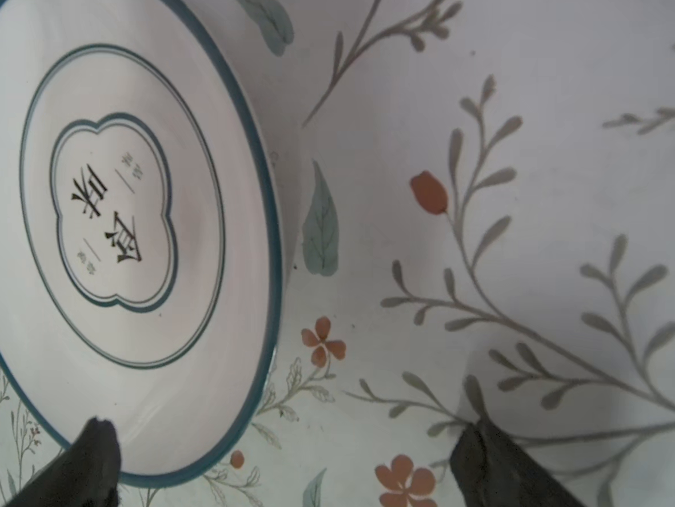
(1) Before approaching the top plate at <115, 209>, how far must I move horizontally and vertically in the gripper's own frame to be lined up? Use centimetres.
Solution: It's 7.4 centimetres left and 2.6 centimetres up.
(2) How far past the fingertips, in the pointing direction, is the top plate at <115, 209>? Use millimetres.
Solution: About 79 millimetres, forward only.
